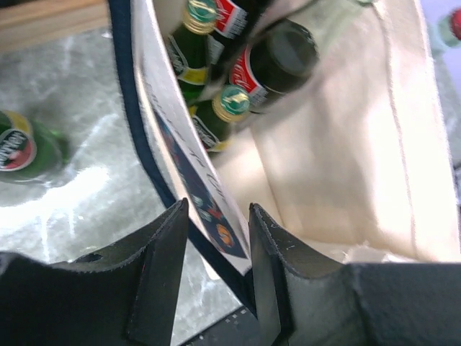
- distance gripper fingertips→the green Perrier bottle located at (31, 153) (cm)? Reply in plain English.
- The distance from the fingertips to the green Perrier bottle located at (31, 153) is 19.8 cm.
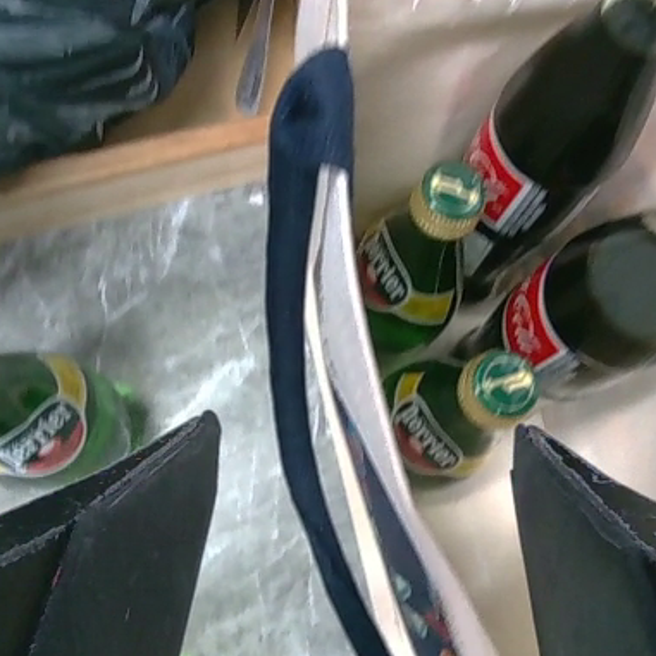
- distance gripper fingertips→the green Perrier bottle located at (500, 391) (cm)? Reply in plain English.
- The distance from the fingertips to the green Perrier bottle located at (500, 391) is 10.0 cm.
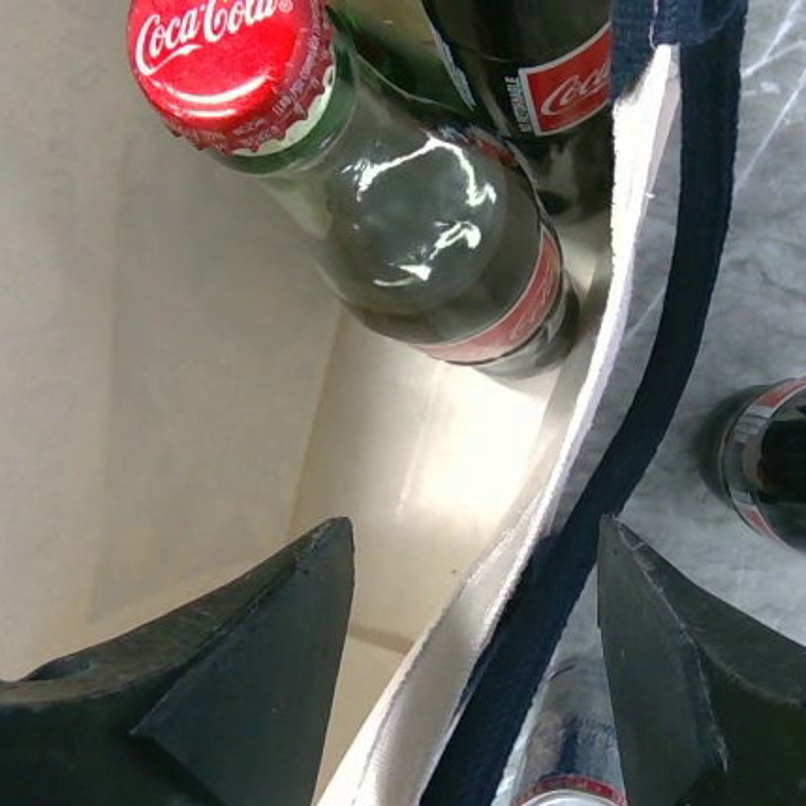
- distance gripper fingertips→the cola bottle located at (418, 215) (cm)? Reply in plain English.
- The distance from the fingertips to the cola bottle located at (418, 215) is 7.0 cm.
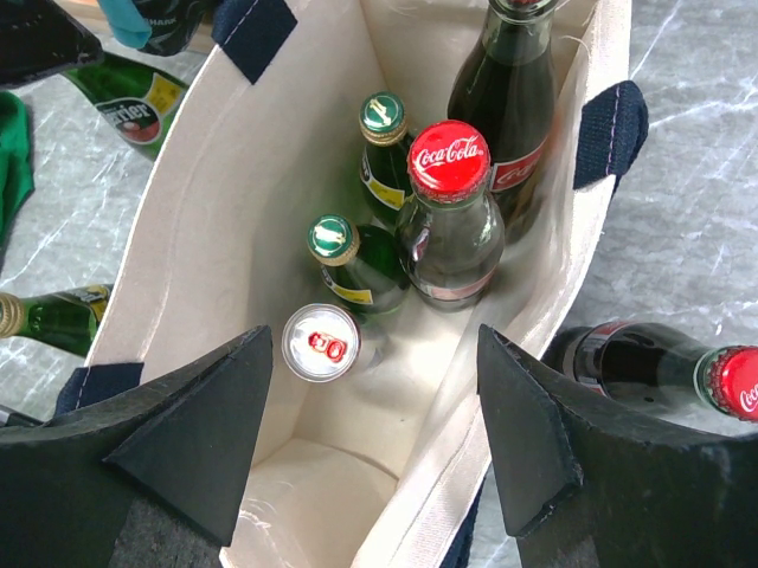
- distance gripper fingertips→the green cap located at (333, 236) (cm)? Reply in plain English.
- The distance from the fingertips to the green cap located at (333, 236) is 11.8 cm.
